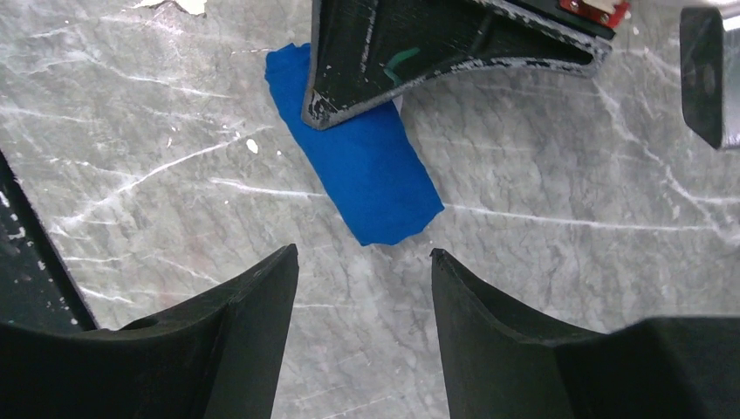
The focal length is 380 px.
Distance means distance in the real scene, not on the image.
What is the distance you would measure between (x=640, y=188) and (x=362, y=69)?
204 mm

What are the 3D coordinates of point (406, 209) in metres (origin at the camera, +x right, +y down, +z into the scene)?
(0.015, 0.001, 0.198)

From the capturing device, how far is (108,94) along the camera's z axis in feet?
0.672

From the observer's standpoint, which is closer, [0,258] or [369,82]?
[369,82]

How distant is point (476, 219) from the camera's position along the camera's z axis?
9.52 inches

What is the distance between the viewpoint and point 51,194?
217mm

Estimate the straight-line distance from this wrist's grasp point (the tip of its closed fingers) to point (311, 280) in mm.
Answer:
106

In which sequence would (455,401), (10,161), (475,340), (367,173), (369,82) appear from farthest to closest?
(10,161), (367,173), (369,82), (455,401), (475,340)

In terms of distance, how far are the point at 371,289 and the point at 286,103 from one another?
5.08 inches

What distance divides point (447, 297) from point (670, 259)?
0.239 meters

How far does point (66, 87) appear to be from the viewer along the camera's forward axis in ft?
0.664

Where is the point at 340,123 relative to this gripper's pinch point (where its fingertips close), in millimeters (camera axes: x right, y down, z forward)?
(-11, -59, 31)

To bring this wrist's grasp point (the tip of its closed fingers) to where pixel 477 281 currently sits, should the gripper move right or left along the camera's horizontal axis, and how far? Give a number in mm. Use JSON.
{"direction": "right", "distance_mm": 34}

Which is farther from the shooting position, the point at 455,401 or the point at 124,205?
the point at 124,205

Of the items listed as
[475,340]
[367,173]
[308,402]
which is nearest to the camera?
[475,340]

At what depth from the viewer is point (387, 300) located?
253 millimetres

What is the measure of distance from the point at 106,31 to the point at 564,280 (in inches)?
12.31

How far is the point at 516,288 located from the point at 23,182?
308 mm

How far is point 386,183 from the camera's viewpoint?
19.1cm

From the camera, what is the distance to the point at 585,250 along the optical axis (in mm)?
254

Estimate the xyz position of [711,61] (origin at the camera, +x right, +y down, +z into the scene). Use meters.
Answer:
(0.107, -0.047, 0.120)

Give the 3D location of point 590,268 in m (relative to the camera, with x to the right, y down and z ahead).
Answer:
(0.147, 0.042, 0.258)

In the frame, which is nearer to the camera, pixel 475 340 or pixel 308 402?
pixel 475 340

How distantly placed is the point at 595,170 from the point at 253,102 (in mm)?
213

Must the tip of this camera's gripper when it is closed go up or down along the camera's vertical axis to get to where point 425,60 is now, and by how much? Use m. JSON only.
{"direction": "up", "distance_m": 0.075}

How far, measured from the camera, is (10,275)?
0.745ft

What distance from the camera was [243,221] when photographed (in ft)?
0.756
